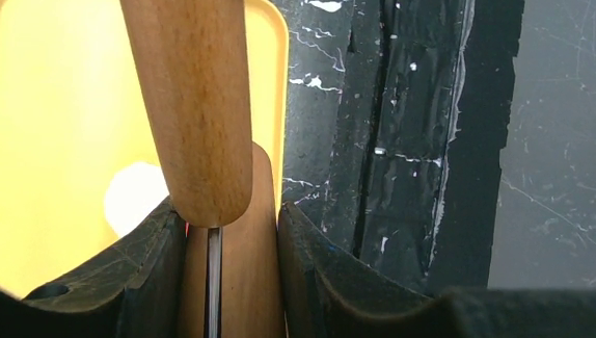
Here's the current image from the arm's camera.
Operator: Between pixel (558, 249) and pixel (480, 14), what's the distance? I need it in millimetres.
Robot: 220 mm.
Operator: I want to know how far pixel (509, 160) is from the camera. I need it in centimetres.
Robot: 41.6 cm.
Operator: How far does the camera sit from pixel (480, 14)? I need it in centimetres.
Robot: 40.4 cm.
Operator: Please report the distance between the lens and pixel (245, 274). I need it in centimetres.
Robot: 11.8 cm.
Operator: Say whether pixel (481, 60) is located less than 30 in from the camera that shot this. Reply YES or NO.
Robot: YES.
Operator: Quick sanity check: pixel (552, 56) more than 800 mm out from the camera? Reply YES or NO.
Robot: NO.
